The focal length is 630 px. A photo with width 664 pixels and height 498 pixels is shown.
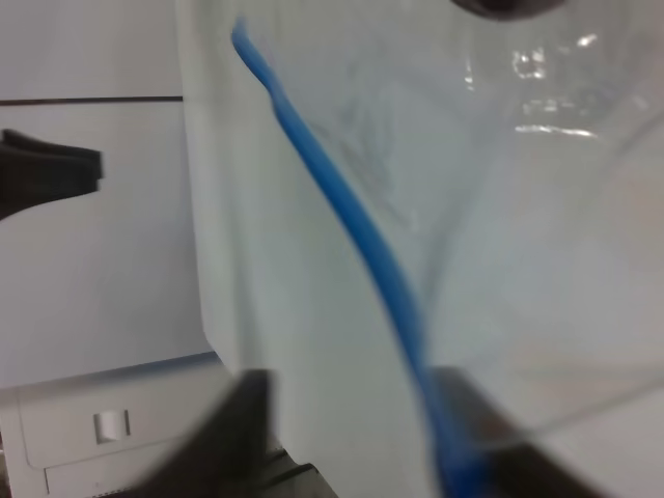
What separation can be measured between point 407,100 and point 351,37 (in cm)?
6.8

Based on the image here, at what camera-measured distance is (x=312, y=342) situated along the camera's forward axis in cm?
48.6

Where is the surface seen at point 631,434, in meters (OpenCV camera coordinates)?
(0.043, 0.027, 0.093)

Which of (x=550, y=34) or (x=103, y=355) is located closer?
(x=550, y=34)

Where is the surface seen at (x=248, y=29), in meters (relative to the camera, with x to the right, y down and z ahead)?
(-0.068, -0.177, 0.508)

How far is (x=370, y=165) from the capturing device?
36.0cm

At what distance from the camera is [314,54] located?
0.406 metres

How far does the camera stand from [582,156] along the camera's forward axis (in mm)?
221

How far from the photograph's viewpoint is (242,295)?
647mm

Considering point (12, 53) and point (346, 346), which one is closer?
point (346, 346)

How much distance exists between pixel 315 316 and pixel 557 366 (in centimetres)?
24.6

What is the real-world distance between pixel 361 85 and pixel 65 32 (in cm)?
50.1

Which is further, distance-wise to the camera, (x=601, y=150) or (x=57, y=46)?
(x=57, y=46)

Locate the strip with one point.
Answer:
[341,206]

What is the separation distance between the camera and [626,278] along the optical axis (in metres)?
0.213

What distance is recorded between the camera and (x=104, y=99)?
0.759m

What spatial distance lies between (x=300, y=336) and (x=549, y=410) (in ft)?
0.910

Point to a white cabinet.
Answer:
(103,425)

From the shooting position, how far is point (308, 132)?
17.05 inches
